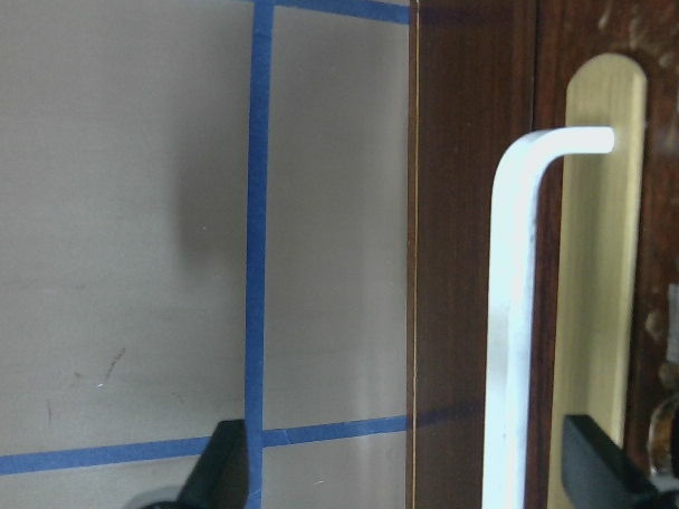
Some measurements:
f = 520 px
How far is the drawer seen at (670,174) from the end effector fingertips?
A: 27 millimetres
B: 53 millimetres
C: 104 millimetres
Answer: C
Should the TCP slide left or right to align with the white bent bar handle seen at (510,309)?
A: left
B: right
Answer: B
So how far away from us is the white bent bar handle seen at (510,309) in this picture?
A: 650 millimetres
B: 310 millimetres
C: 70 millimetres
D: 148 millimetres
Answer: D
